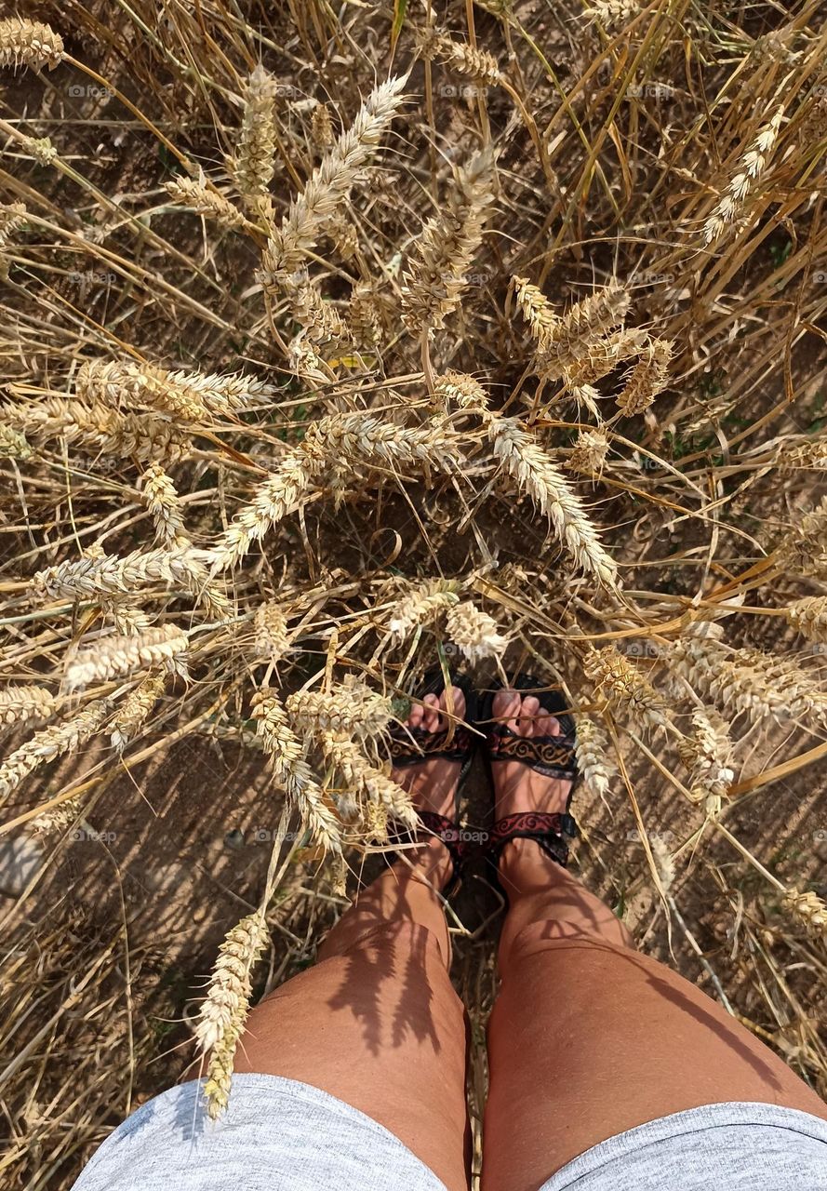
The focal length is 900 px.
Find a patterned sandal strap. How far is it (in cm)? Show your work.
Location: (537, 832)
Endpoints: (489, 835), (576, 833)
Span in pixels = √((576 - 489)² + (835 - 833)²) = 87 px
Real span ≈ 7.7 cm
Depth = focal length · real span / span in pixels = 900 · 7.7 / 87 = 79.7 cm
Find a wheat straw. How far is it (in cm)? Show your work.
Location: (229, 1005)
Endpoints: (209, 1115), (247, 915)
Span in pixels = √((247 - 209)² + (1115 - 915)²) = 204 px
Real span ≈ 10.0 cm
Depth = focal length · real span / span in pixels = 900 · 10.0 / 204 = 44.1 cm
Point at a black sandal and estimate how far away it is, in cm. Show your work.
Location: (437, 748)
Endpoints: (439, 670), (444, 896)
Span in pixels = √((444 - 439)² + (896 - 670)²) = 226 px
Real span ≈ 20.5 cm
Depth = focal length · real span / span in pixels = 900 · 20.5 / 226 = 81.6 cm
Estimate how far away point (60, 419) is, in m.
0.426
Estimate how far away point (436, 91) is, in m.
0.777
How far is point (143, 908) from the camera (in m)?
0.824
